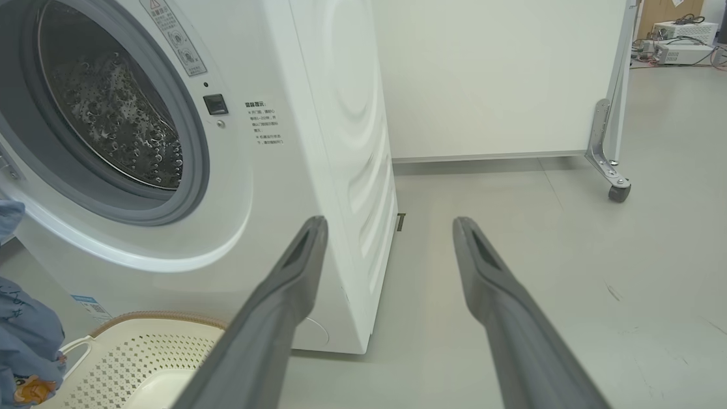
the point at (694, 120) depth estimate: 118.6 cm.
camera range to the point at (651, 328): 51.5 cm.
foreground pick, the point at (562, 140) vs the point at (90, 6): The point at (90, 6).
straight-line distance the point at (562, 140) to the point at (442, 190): 39.0 cm.
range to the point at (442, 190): 105.4 cm.
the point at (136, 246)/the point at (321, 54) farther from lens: The point at (136, 246).
